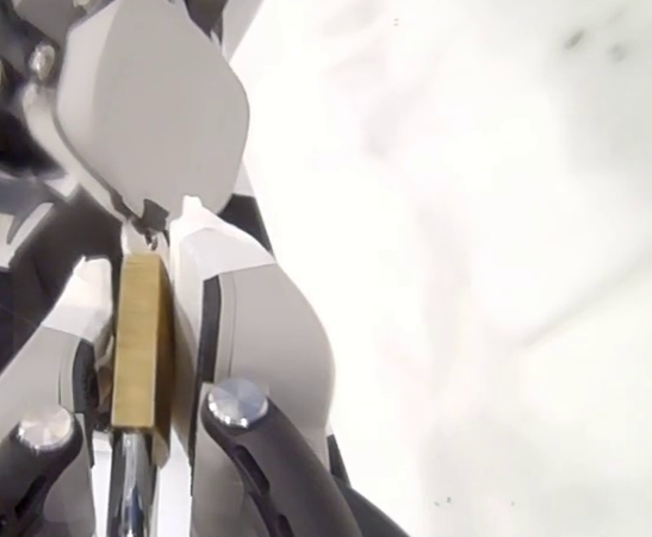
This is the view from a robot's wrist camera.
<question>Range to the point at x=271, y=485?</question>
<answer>72mm</answer>
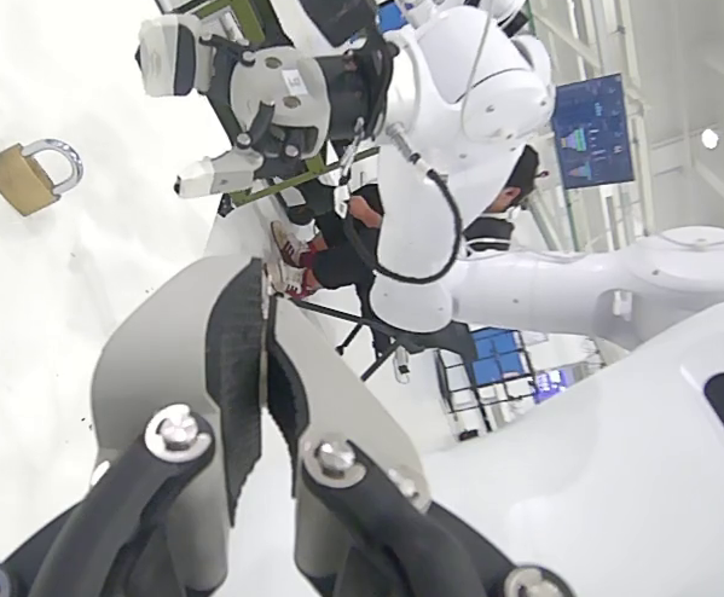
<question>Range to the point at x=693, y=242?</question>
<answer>575mm</answer>
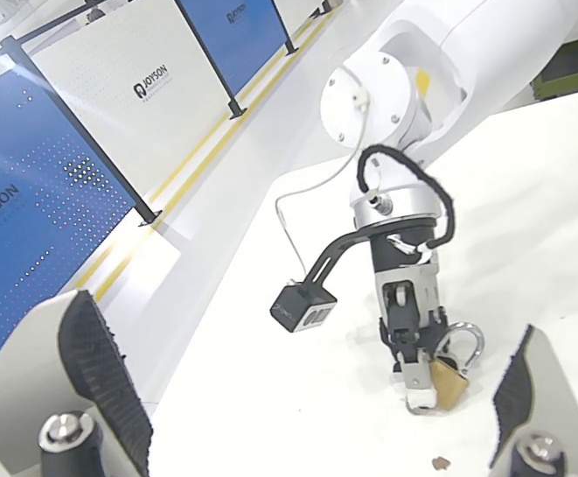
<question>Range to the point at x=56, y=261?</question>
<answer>2246mm</answer>
